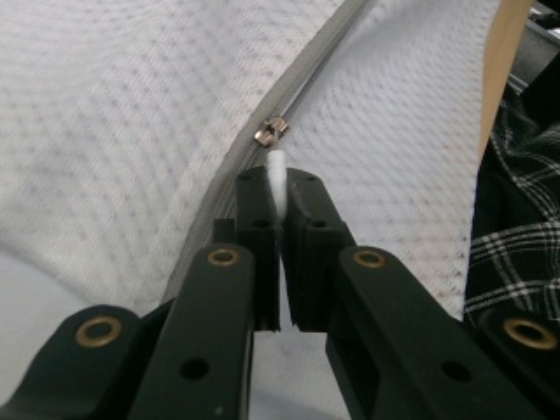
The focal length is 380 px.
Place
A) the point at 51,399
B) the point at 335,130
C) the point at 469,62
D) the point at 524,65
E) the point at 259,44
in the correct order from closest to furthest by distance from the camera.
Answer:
the point at 51,399, the point at 259,44, the point at 335,130, the point at 469,62, the point at 524,65

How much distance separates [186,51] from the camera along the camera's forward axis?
153 mm

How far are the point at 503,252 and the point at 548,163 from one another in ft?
0.333

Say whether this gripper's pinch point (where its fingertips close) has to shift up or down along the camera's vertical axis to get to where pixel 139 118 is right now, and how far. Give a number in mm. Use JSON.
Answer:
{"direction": "up", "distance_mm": 37}

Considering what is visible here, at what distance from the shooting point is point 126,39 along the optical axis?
0.488ft

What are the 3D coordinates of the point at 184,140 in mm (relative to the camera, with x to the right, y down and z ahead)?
(-36, -26, 141)

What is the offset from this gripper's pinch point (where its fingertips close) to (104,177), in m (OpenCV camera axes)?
(-0.062, -0.013, 0.015)

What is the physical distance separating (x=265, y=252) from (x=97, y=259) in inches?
2.49

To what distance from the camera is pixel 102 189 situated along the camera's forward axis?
0.125 meters

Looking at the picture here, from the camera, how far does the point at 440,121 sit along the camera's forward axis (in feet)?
0.637

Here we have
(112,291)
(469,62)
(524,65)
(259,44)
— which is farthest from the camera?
(524,65)

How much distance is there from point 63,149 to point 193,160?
4.5 centimetres

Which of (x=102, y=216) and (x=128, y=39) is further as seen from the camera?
(x=128, y=39)

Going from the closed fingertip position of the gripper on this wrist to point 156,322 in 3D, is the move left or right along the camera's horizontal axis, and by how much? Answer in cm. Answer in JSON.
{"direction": "left", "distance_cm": 2.2}

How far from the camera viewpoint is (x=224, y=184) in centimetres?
12.9

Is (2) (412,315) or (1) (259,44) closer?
(2) (412,315)

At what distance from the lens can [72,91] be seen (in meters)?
0.134

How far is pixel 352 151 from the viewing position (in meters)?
0.167

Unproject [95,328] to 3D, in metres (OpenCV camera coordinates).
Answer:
(-0.030, 0.019, 0.059)

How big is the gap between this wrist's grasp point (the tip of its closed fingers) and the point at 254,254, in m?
0.028

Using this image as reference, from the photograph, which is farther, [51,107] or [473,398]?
[51,107]

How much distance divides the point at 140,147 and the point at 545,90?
1.589ft

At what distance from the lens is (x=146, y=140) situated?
5.39 inches

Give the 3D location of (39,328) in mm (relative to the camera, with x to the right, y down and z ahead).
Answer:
(-71, 35, 105)

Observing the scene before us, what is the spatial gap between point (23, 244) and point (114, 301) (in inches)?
1.32

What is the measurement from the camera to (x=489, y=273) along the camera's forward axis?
0.803ft

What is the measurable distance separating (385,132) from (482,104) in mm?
71
